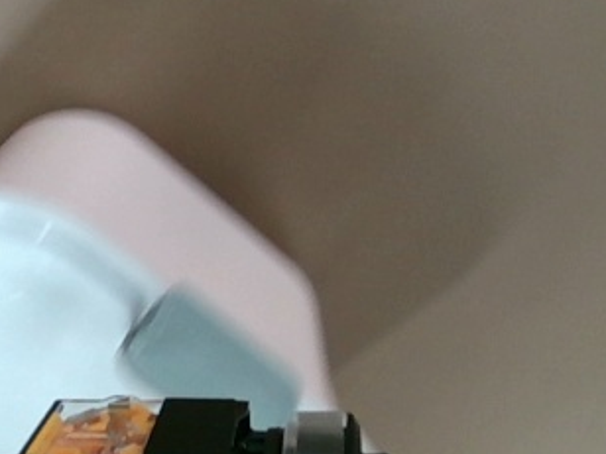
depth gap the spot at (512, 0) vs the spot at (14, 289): 4.3 in
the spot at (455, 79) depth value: 14.5 in
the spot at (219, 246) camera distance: 13.6 in
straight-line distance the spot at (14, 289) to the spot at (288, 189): 7.3 in
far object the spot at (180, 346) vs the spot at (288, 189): The spot at (288, 189)
